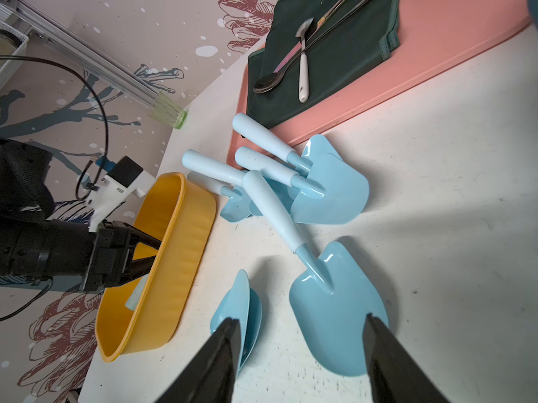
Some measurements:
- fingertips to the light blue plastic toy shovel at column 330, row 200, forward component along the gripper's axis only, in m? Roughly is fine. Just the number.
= 0.13
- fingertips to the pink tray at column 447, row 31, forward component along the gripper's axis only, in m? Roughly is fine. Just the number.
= 0.19
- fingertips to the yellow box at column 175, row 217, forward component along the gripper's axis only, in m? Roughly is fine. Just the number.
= 0.20
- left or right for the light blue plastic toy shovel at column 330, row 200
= right
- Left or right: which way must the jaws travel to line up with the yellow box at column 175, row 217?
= left
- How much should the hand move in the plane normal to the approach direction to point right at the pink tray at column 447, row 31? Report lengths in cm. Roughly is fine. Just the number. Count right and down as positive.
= [14, -12]
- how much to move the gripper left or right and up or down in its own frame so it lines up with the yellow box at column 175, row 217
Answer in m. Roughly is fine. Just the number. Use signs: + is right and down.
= [-0.17, 0.07]
